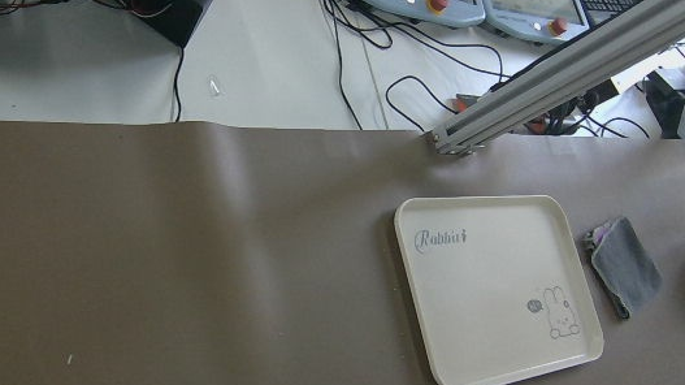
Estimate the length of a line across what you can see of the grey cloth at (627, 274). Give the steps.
Actual span ~ 12.7 cm
Endpoints: (602, 225), (644, 305)
Span in the image = sqrt((644 - 602)**2 + (305 - 225)**2) = 90 px
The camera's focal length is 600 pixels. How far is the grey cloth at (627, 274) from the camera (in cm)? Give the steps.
Distance = focal length * actual span / span in the image = 600 * 12.7 / 90 = 84.7 cm
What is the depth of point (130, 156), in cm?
54.3
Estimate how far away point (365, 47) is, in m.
0.906
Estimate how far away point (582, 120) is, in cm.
113.1
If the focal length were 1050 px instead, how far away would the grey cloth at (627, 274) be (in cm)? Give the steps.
Distance = focal length * actual span / span in the image = 1050 * 12.7 / 90 = 148.2 cm
